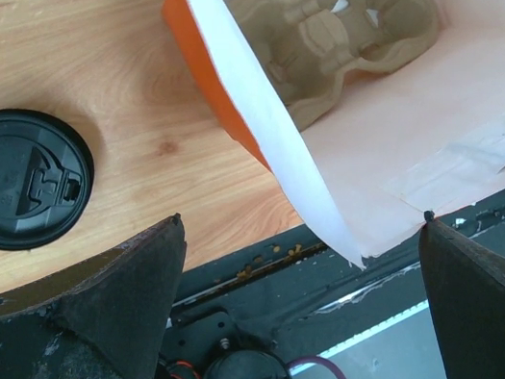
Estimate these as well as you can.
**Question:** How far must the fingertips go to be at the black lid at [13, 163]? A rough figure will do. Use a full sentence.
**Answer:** From the end effector fingertips to the black lid at [13, 163] it is 241 mm.

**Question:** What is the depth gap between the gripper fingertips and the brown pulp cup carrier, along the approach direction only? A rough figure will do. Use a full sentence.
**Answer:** The gripper's remaining advance to be level with the brown pulp cup carrier is 196 mm.

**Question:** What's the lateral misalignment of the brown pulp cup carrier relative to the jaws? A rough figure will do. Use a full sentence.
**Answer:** Measured left/right from the fingertips, the brown pulp cup carrier sits 7 mm to the right.

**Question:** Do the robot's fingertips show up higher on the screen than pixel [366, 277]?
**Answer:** Yes.

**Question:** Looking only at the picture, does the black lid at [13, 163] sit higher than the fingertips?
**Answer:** Yes.

